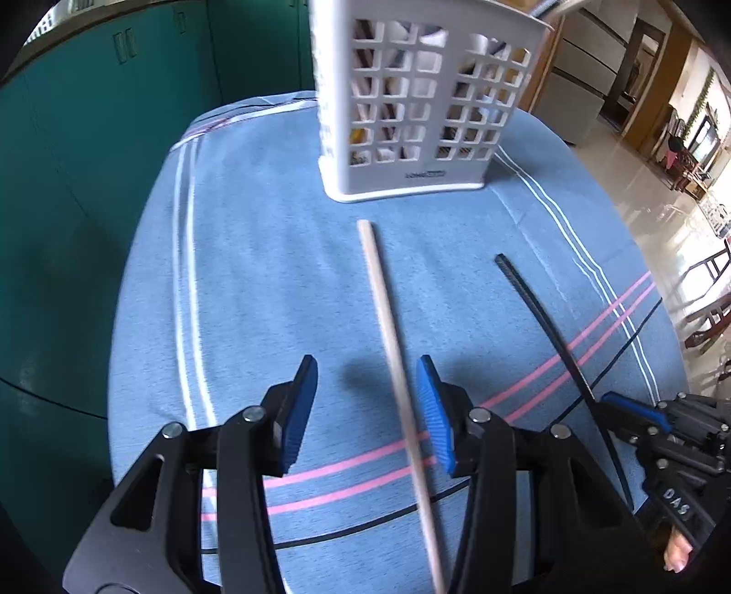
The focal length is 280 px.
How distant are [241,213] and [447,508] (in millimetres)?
236

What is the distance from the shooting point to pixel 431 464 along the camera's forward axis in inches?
4.83

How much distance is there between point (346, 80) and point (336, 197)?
0.095 metres

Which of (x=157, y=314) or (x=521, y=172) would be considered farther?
(x=521, y=172)

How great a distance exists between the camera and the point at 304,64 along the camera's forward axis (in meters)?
1.025

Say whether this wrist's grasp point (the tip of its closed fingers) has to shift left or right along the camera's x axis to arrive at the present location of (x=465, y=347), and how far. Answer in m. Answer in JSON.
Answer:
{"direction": "right", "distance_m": 0.058}

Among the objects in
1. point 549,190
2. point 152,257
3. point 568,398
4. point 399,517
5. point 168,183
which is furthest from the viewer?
point 549,190

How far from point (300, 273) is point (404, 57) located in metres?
0.143

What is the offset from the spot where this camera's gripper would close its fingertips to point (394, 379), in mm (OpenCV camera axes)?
(15, 12, 12)

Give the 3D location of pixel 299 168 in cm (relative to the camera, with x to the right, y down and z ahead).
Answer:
(-5.7, -10.5, 21.9)

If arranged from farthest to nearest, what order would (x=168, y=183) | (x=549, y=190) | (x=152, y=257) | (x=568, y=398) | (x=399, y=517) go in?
(x=549, y=190) → (x=168, y=183) → (x=152, y=257) → (x=568, y=398) → (x=399, y=517)

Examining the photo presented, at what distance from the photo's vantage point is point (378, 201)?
0.682 ft

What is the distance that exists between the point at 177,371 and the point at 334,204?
15.9 cm

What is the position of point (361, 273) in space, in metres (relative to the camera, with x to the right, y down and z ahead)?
(-0.003, -0.011, 0.176)

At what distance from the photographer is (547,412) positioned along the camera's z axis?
13.6 cm

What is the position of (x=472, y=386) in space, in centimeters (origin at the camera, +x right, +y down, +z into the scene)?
(6.0, 5.4, 14.4)

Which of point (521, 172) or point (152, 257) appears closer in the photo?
point (152, 257)

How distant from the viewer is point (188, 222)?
0.609ft

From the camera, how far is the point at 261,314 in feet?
0.514

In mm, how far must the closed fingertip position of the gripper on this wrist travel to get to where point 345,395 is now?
23

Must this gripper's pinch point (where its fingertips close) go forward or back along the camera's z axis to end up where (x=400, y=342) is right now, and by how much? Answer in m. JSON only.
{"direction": "forward", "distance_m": 0.025}

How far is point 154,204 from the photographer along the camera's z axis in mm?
194

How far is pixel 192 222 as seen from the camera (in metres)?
0.186

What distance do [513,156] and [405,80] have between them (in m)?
0.198

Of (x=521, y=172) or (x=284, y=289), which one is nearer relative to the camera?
(x=284, y=289)

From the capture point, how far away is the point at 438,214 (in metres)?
0.205

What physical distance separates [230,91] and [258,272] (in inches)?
58.08
